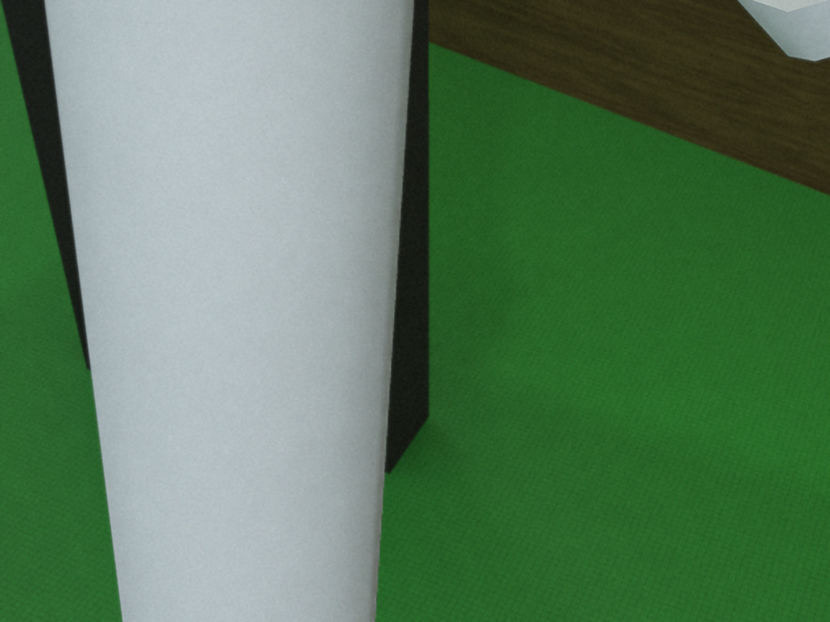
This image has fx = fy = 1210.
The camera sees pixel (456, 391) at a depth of 225.1 cm.
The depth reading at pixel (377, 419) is 25.0 cm.
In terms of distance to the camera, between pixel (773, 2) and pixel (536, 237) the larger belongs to pixel (536, 237).
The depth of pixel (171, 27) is 18.0 cm.
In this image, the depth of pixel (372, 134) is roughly 20.6 cm.
